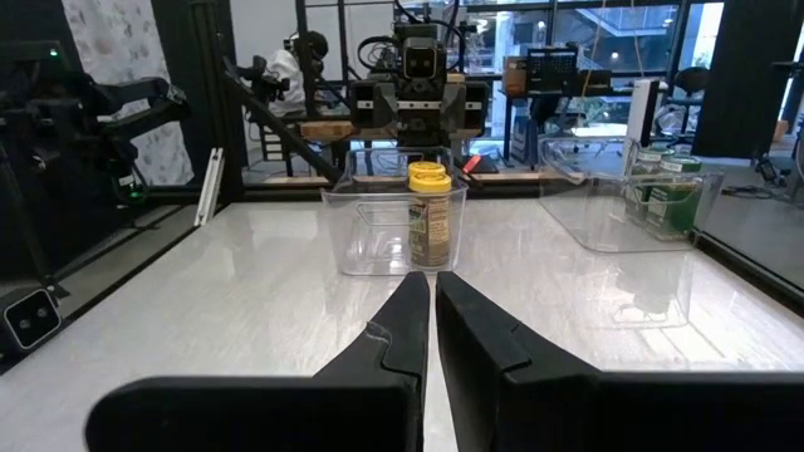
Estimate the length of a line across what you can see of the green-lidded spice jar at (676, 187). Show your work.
Physical span ≈ 11.0 cm
Opposite edges: (664, 240), (684, 157)
Span in pixels = √((684 − 664)² + (240 − 157)²) = 85 px
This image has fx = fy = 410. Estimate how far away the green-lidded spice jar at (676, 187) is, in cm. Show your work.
Distance = focal length × physical span / span in pixels = 410 × 11.0 / 85 = 53.1 cm
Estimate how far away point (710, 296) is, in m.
0.432
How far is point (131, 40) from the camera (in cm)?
198.1
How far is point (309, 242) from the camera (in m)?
0.592
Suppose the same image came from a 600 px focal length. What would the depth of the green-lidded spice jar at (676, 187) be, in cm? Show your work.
Distance = focal length × physical span / span in pixels = 600 × 11.0 / 85 = 77.6 cm
